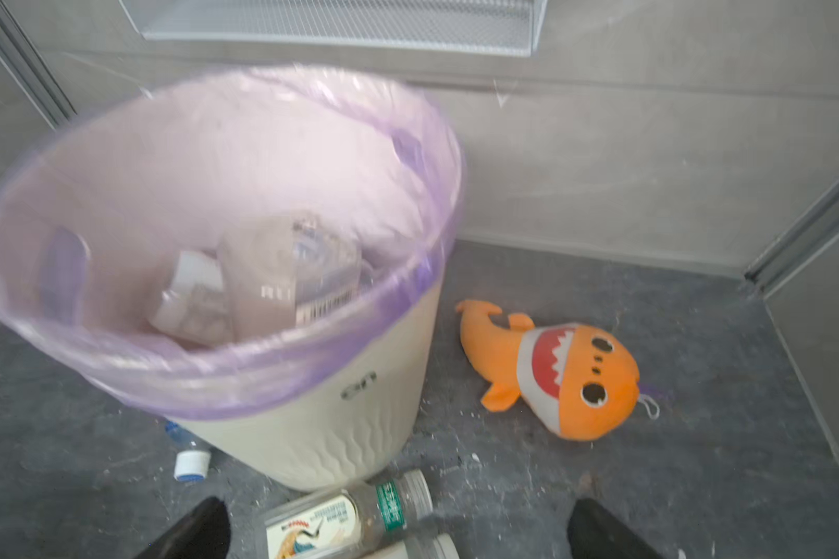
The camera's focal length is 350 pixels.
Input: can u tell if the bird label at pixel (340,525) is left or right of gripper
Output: left
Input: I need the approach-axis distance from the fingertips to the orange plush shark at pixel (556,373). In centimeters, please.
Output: Close to 23.1 cm.
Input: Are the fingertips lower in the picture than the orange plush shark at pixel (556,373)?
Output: Yes.
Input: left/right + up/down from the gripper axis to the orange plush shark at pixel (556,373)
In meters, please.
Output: It's 0.163 m right and 0.126 m down.
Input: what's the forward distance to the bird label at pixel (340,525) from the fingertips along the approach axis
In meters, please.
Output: Close to 0.137 m.
